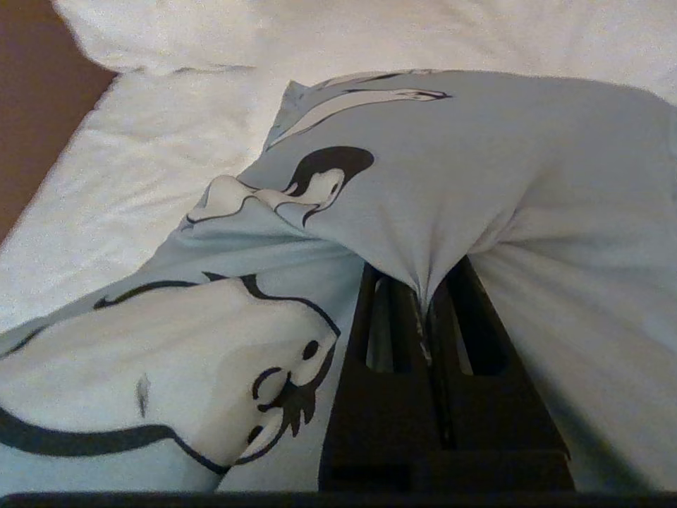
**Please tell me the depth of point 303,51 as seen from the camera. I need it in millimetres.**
The depth is 788 millimetres.

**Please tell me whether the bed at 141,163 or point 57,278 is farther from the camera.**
The bed at 141,163, I'd say.

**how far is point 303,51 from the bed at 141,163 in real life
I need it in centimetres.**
I get 41.6 centimetres.

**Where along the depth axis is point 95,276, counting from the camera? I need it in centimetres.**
It's about 82.0 centimetres away.

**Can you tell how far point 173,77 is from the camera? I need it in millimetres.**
About 1021 millimetres.

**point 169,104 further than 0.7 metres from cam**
yes

